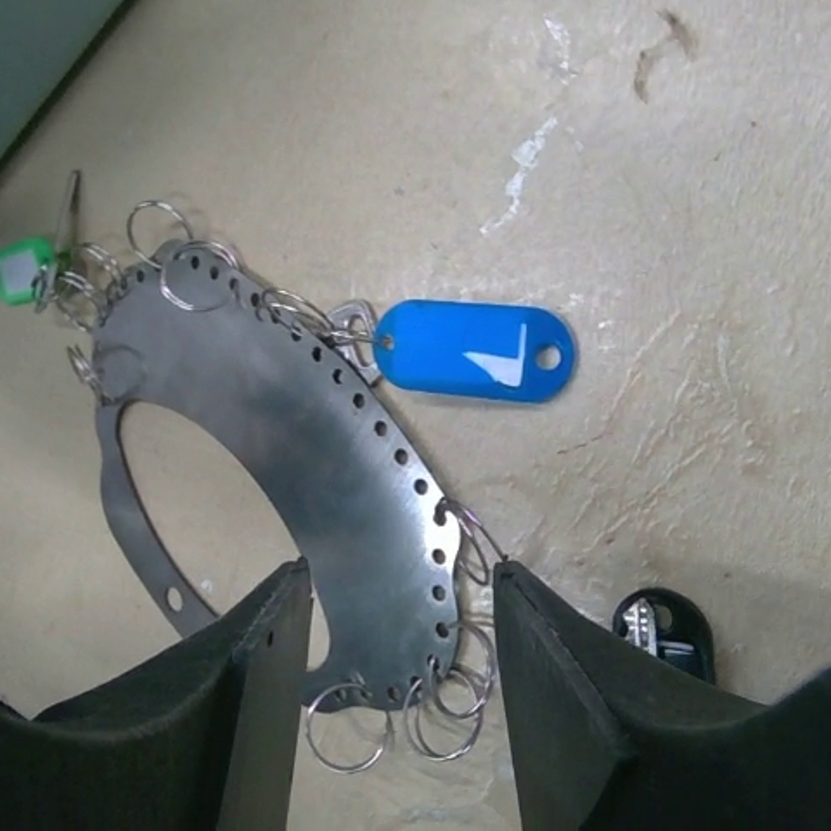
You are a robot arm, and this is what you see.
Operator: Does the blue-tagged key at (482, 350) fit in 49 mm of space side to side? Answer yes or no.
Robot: Yes
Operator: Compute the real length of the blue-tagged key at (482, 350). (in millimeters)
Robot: 49 mm
